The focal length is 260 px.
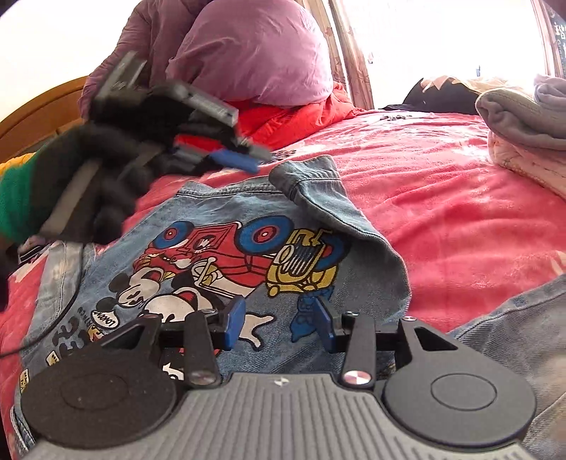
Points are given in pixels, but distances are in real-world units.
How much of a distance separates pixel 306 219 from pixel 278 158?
0.294 metres

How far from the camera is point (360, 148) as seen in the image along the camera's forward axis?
0.426 metres

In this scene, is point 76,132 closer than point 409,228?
Yes

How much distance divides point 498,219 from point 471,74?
3203 mm

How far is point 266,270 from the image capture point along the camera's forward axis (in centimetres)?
21.1

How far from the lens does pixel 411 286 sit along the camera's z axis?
15.8 centimetres

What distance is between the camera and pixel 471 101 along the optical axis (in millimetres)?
584

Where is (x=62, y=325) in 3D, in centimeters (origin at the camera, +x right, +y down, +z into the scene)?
(-22.1, 8.8, 19.0)

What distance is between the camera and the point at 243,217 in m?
0.279

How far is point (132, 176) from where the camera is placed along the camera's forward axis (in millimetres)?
168

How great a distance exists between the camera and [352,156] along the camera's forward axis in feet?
1.276

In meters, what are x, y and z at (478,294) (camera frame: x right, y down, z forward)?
(0.129, 0.036, 0.132)

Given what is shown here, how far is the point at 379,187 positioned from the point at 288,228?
0.122 m

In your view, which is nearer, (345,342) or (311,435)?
(311,435)

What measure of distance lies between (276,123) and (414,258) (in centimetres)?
49.3

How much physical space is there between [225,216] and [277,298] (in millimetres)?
147

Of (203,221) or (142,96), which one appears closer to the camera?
(142,96)

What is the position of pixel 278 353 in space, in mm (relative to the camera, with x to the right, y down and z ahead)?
(-1, 66, 143)

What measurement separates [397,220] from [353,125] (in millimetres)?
498

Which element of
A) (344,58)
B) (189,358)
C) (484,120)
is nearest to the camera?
(189,358)

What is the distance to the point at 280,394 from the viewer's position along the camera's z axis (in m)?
0.052

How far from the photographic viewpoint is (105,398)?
41 mm

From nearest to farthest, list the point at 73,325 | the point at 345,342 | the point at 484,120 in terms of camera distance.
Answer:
the point at 345,342 < the point at 73,325 < the point at 484,120
